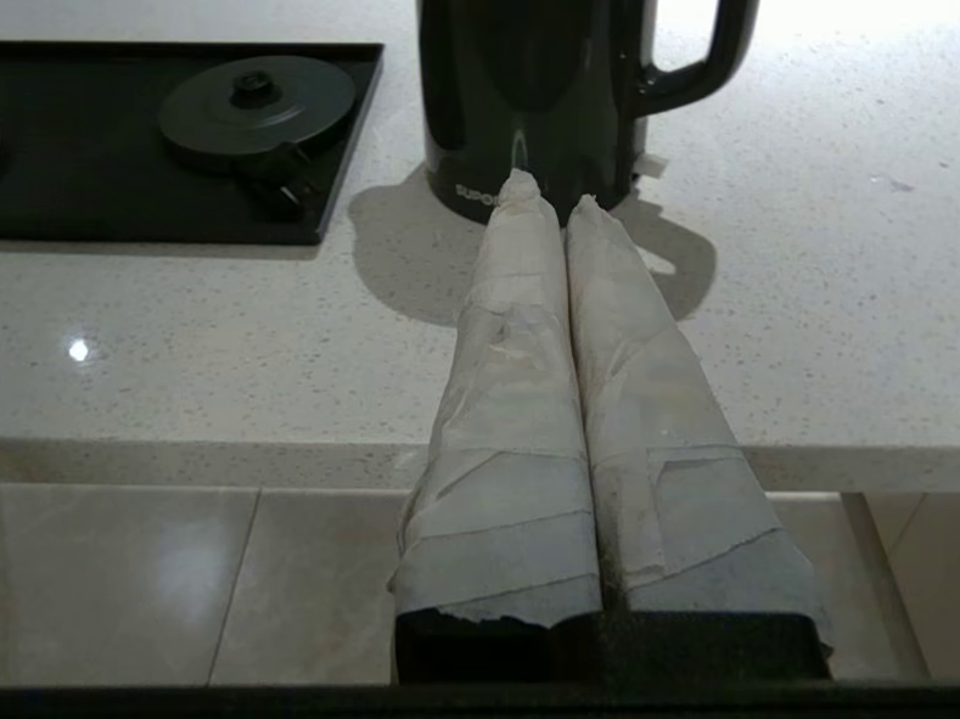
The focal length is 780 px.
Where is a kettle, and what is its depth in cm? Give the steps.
Location: (551, 15)
Opposite edges: (417, 32), (752, 32)
Apparent span = 752 - 417 = 335 px
True span ≈ 17.3 cm
Distance = focal length * true span / apparent span = 780 * 17.3 / 335 = 40.3 cm
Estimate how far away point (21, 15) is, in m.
0.715
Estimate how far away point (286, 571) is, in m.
1.195
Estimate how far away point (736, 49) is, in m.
0.388
